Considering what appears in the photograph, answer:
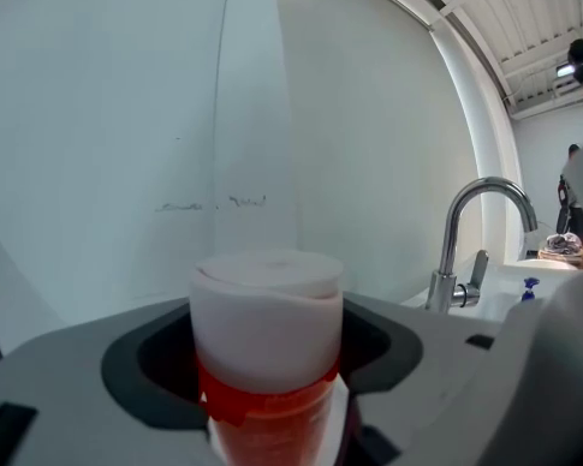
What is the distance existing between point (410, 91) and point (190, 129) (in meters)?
0.892

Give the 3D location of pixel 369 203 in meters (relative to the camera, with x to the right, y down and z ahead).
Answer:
(0.210, -0.074, 0.469)

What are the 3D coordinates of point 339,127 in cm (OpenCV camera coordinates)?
(13.2, -26.7, 41.8)

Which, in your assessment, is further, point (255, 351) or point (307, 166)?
point (307, 166)

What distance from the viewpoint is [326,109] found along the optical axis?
39.9 cm

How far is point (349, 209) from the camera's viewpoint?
0.441 meters

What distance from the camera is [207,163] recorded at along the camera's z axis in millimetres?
169

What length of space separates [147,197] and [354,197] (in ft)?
1.409

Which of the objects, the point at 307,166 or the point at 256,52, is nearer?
the point at 256,52

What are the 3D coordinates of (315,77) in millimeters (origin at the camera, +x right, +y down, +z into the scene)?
(79, -412, 382)

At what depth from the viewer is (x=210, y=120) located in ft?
0.538

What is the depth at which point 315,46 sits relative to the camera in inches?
14.85

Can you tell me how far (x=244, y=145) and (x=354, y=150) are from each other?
0.359 meters

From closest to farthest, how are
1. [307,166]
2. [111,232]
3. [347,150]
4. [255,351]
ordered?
[255,351], [111,232], [307,166], [347,150]

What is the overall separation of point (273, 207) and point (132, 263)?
0.546 ft

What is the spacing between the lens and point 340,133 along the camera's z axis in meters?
0.420

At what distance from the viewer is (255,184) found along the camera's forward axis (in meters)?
0.190

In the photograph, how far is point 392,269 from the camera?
0.525 meters

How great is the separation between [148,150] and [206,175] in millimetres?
71

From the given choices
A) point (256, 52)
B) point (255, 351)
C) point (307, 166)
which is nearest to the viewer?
point (255, 351)

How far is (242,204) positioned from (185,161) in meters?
0.078

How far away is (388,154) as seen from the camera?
0.500 meters
